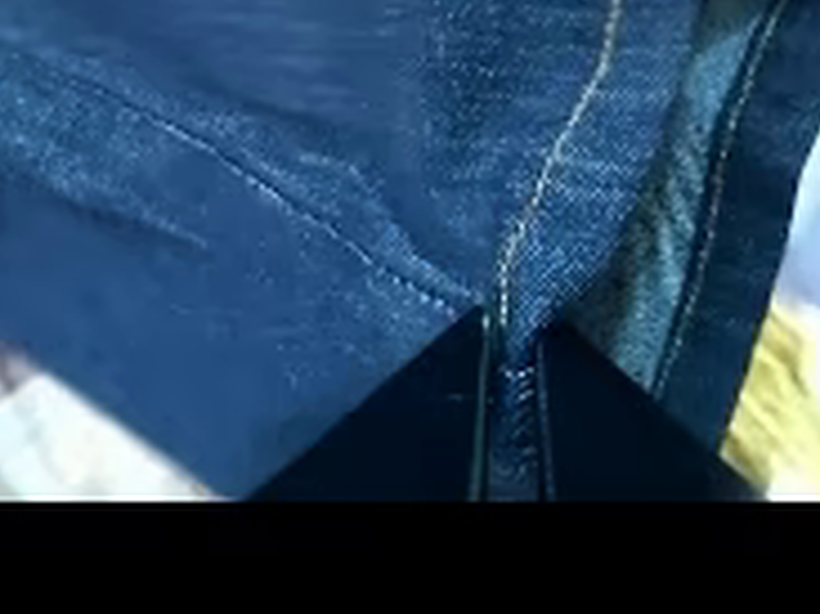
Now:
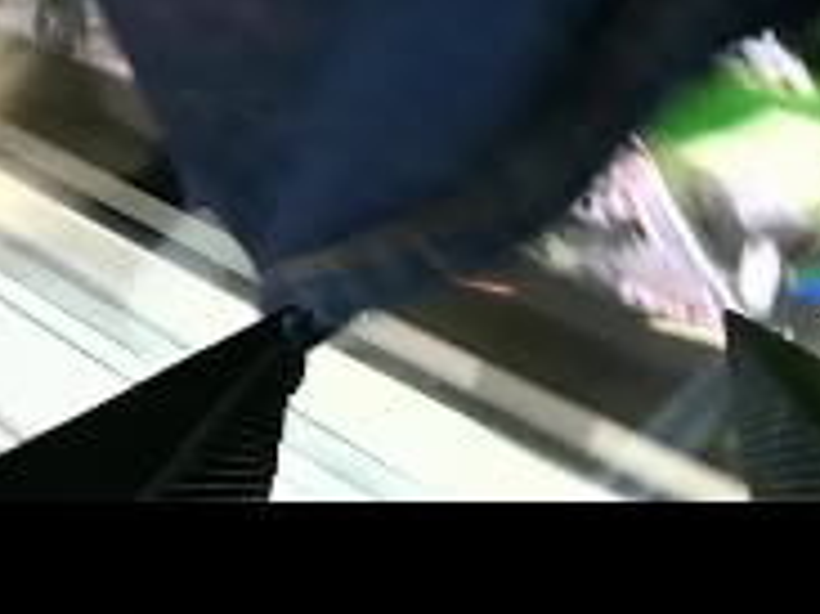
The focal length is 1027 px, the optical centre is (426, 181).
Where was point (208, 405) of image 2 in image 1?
on the gripper
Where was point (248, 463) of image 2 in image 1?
on the gripper
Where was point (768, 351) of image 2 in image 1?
on the gripper
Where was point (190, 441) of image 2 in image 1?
on the gripper
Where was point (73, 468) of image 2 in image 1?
on the gripper
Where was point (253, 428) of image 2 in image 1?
on the gripper
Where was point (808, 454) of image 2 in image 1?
on the gripper
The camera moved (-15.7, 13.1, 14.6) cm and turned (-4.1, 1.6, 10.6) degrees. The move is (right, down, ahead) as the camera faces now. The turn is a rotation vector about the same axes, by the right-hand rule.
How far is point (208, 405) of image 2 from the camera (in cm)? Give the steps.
Match in image 1: it moves with the camera, so can't triangulate
Depth ≈ 12.7 cm
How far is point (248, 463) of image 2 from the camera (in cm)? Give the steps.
Match in image 1: it moves with the camera, so can't triangulate
Depth ≈ 14.2 cm
